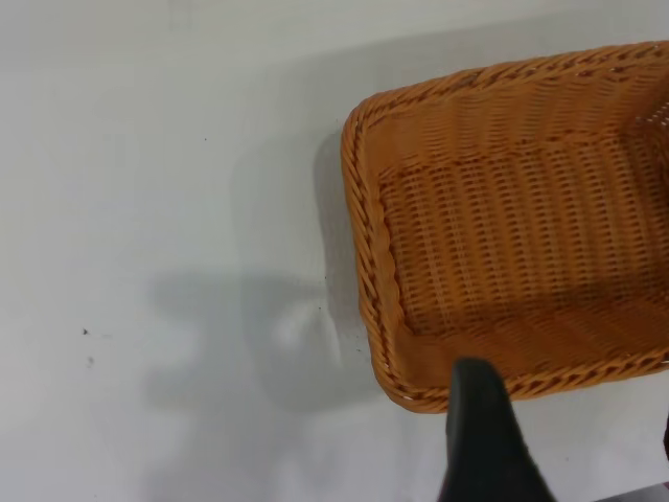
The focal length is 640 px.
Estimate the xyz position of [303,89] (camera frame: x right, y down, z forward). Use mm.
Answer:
(-29, -128, 485)

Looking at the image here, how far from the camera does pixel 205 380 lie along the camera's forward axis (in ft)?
1.51

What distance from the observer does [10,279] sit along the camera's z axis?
0.45 meters

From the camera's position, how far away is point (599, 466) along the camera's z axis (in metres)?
0.49

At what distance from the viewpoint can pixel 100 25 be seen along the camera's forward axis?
0.47 meters

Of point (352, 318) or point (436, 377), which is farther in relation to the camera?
point (352, 318)

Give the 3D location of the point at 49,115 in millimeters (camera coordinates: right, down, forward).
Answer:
(-208, -102, 462)

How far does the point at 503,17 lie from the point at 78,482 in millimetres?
467

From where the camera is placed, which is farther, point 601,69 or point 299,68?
point 299,68

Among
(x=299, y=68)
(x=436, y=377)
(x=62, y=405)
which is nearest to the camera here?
(x=436, y=377)

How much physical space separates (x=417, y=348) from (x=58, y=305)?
25.4cm

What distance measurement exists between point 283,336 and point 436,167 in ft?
0.56

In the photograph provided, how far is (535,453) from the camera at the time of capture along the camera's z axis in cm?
48.6

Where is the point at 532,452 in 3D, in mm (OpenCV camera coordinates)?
(144, 146, 486)

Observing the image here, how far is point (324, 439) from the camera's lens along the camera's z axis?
18.45 inches

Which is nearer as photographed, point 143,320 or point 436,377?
point 436,377

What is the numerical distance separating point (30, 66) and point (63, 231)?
12.1cm

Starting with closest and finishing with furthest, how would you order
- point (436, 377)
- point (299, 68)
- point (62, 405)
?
point (436, 377)
point (62, 405)
point (299, 68)

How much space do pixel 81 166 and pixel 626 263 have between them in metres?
0.41

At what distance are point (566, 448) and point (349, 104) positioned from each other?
30.8 centimetres

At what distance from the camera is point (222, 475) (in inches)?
18.07

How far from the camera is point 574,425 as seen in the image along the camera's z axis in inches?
19.31

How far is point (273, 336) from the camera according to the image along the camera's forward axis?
469mm
